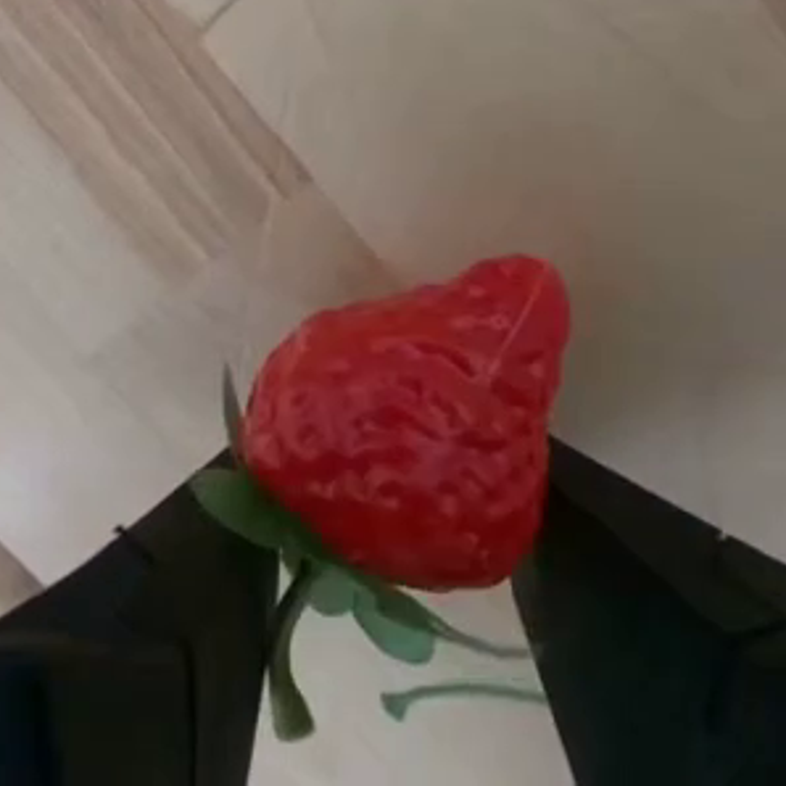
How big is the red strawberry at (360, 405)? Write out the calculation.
Actual size ≈ 2.8 cm
Edges: (253, 390), (543, 432)
Size in pixels = √((543 − 253)² + (432 − 390)²) = 293 px
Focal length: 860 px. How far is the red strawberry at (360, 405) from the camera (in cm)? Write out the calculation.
Distance from the camera = focal length × actual size ÷ size in pixels = 860 × 2.8 ÷ 293 = 8.2 cm
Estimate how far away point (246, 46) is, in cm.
10.3
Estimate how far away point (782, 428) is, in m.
0.105
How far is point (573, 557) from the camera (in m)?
0.082
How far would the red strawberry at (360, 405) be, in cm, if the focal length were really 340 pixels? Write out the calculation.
Distance from the camera = focal length × actual size ÷ size in pixels = 340 × 2.8 ÷ 293 = 3.2 cm
